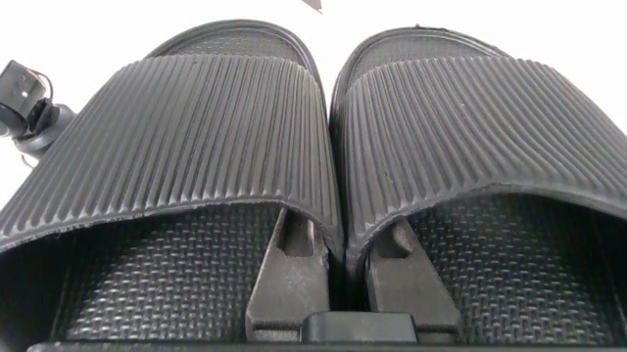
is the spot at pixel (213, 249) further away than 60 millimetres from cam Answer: yes
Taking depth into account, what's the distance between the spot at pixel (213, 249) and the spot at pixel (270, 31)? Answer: 93 millimetres
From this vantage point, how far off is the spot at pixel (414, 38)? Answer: 131 millimetres
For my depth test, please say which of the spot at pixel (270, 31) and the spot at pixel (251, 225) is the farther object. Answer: the spot at pixel (270, 31)
